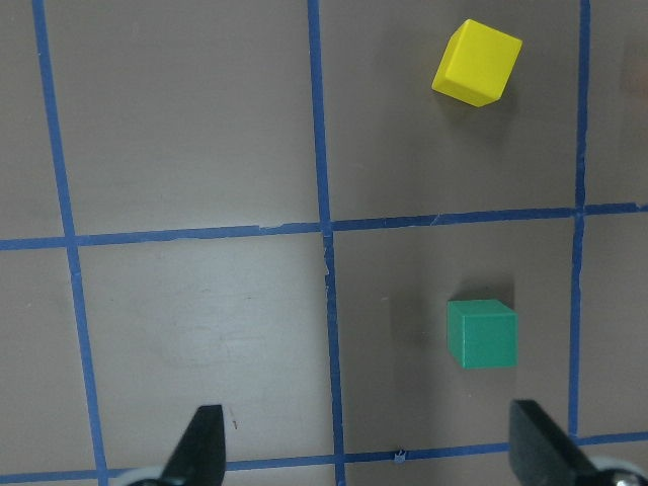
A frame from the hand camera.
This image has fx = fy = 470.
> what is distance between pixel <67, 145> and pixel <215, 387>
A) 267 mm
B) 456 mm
A
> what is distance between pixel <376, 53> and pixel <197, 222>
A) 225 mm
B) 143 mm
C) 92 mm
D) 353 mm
A
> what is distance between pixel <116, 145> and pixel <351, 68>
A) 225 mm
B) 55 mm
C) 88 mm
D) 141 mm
A
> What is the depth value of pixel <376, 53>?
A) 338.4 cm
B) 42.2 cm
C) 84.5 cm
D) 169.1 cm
B
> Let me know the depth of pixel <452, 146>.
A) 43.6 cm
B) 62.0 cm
A
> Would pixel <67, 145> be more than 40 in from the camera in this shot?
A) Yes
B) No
B
